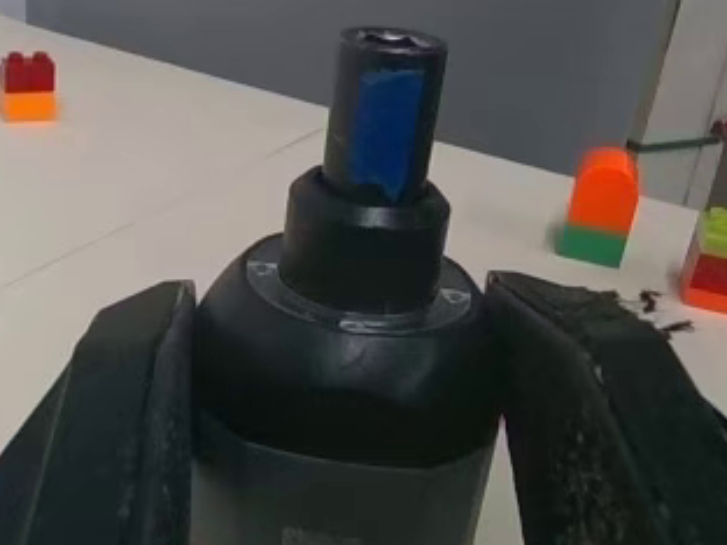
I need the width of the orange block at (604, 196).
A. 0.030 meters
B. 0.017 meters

A. 0.030 meters

